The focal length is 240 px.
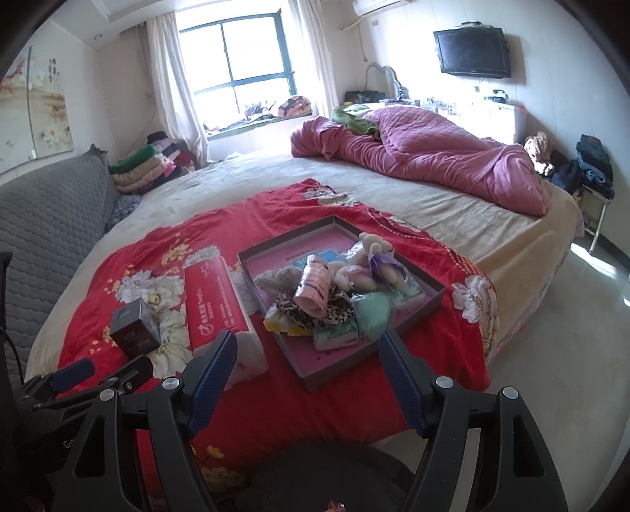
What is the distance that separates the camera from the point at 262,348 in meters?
0.270

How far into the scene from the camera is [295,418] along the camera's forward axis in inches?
9.58

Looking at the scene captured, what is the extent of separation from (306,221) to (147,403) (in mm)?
538

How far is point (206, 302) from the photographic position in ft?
0.929

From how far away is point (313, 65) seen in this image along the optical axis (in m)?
2.253

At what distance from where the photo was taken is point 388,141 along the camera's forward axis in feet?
2.843

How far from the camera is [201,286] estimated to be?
0.309 metres

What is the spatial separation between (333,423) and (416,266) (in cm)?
24.6

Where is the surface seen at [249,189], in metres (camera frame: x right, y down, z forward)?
(-0.249, -0.326, 0.930)

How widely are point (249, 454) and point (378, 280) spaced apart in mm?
269

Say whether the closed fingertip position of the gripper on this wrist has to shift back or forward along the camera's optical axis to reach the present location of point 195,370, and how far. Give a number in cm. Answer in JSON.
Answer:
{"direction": "back", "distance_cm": 4.4}

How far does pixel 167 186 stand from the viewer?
1.480 meters

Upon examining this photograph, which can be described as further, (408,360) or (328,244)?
(328,244)

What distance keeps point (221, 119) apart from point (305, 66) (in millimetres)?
1432

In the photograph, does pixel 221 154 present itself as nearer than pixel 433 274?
No

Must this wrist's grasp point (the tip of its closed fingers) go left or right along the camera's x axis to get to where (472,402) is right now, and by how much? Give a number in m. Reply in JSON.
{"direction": "right", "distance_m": 0.059}

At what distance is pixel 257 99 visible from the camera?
116.52 inches

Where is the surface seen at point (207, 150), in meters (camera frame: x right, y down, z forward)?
(-1.134, -1.312, 2.270)

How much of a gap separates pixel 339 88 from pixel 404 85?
3.094 feet

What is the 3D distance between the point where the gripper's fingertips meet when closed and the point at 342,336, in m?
0.157

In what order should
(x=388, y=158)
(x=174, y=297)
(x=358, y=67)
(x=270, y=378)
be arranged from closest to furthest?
(x=270, y=378)
(x=174, y=297)
(x=388, y=158)
(x=358, y=67)

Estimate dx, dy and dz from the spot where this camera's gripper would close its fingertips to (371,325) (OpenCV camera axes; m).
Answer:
(0.072, 0.031, 0.150)

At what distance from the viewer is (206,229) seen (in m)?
0.679

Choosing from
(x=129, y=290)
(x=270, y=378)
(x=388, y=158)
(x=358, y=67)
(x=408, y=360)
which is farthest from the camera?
(x=358, y=67)

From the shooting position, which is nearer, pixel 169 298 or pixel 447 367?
pixel 447 367

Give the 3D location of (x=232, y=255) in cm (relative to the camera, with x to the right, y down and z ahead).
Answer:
(-17.5, -3.1, 52.7)

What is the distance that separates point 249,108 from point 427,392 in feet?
12.747
